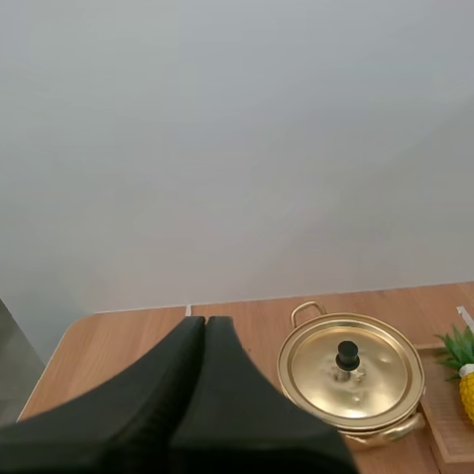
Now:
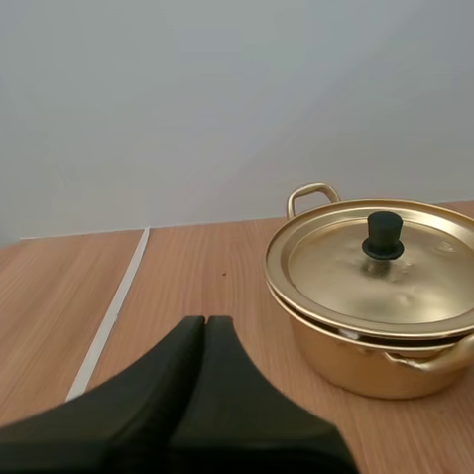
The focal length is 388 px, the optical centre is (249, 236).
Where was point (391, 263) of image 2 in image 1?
[351, 373]
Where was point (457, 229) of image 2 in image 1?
[395, 343]
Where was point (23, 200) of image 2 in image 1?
[99, 288]
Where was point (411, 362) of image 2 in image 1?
[357, 437]
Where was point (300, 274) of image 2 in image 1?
[299, 377]
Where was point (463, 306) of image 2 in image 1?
[388, 404]
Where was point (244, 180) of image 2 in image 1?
[260, 275]
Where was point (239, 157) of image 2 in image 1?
[256, 260]
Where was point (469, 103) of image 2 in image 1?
[418, 227]
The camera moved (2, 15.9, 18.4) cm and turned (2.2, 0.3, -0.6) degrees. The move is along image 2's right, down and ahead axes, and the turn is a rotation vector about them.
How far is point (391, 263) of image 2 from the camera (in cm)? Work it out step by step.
Same point in image 1: (351, 373)
Lens distortion: small
Corrected for the turn = (351, 373) rotated by (-2.2, -0.3, 0.6) degrees = (349, 391)
Disparity in y = 391 - 263 = 128 px
Pixels from centre = 391 - 236 = 155 px
Depth = (focal length * move down - pixels from centre * move ahead) / disparity = (388 * 15.9 - 155 * 18.4) / 128 = (6169.2 - 2852) / 128 = 3317.2 / 128 = 25.9 cm
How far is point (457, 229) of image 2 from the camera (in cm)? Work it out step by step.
Same point in image 1: (395, 343)
Lens distortion: small
Corrected for the turn = (395, 343) rotated by (-2.2, -0.3, 0.6) degrees = (393, 361)
Disparity in y = 361 - 229 = 132 px
Pixels from centre = 361 - 236 = 125 px
Depth = (focal length * move down - pixels from centre * move ahead) / disparity = (388 * 15.9 - 125 * 18.4) / 132 = (6169.2 - 2300) / 132 = 3869.2 / 132 = 29.3 cm
